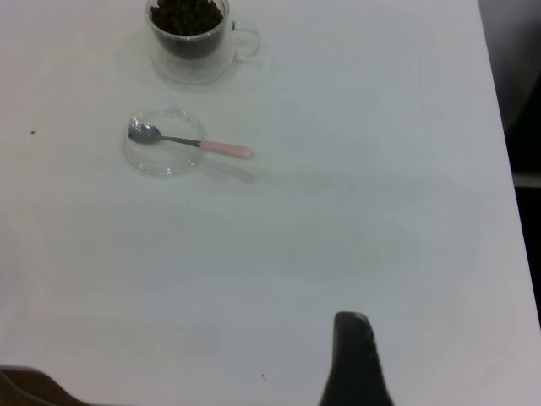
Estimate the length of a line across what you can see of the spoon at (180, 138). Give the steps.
Real span ~ 12.9 cm
Edge pixels: (128, 131), (251, 149)
Span in the image = sqrt((251 - 128)**2 + (149 - 131)**2) = 124 px
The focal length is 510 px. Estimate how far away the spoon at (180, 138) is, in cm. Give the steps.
Depth = focal length * real span / span in the image = 510 * 12.9 / 124 = 53.1 cm
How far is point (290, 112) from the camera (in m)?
0.561
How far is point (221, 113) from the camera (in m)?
0.556
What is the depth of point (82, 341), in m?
0.438
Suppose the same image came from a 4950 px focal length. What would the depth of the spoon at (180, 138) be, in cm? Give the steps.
Depth = focal length * real span / span in the image = 4950 * 12.9 / 124 = 515.0 cm
